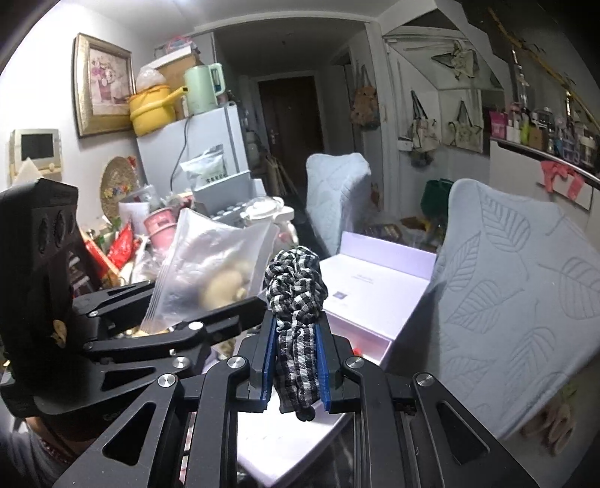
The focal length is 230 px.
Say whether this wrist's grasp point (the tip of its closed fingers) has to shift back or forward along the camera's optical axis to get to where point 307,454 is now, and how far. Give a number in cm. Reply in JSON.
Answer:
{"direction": "forward", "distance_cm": 2.8}

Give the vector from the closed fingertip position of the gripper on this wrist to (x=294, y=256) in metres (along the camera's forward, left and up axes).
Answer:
(0.006, 0.002, 0.036)

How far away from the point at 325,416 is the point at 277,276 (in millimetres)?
219

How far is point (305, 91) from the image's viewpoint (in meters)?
3.061

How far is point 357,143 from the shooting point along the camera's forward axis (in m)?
2.635

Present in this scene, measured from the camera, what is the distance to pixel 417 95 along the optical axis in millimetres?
1402

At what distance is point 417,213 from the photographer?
1.961m

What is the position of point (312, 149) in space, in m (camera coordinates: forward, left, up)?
(3.566, -0.273, 1.779)

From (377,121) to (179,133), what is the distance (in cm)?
161.8

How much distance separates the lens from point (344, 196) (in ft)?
1.520

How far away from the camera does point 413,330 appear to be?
1.556 ft

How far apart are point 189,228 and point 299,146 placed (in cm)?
383.3

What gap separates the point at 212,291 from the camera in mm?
136

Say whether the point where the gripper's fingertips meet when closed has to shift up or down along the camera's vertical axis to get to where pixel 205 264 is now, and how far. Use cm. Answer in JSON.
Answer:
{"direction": "up", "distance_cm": 3.1}

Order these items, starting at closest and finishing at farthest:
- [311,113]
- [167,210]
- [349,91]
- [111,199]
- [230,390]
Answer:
[230,390], [167,210], [111,199], [349,91], [311,113]

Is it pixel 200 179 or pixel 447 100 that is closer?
pixel 200 179

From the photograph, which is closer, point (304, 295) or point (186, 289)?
point (304, 295)

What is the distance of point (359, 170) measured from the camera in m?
0.517

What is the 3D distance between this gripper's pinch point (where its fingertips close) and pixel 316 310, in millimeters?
22

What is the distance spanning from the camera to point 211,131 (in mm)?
868

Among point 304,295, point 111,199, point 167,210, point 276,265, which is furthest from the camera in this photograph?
point 111,199

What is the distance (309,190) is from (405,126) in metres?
1.360

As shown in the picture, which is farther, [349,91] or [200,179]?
[349,91]

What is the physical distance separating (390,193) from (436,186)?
0.425 metres

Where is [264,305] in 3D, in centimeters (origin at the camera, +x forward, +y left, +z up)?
(13.7, 1.9, -2.9)

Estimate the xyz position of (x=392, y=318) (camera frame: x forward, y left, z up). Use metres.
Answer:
(0.295, -0.135, -0.087)

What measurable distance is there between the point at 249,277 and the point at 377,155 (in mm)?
2165
